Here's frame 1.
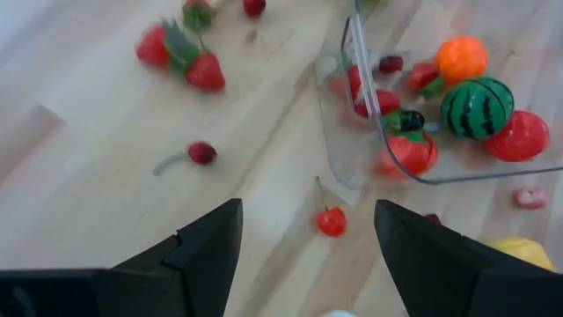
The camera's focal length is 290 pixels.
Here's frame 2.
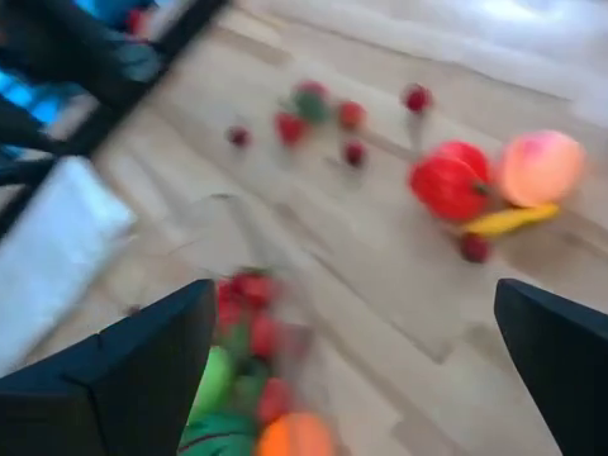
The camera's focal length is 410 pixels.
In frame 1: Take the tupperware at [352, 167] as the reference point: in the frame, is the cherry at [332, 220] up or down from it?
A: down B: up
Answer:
A
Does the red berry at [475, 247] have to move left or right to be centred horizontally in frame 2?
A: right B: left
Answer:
B
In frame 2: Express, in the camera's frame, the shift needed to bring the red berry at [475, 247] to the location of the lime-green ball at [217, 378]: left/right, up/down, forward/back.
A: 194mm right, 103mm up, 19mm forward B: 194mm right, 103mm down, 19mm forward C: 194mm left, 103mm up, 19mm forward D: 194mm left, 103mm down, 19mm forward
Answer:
D
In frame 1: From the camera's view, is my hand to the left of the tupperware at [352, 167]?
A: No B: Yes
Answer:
B
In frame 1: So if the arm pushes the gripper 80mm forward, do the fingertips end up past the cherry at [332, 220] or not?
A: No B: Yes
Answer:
A
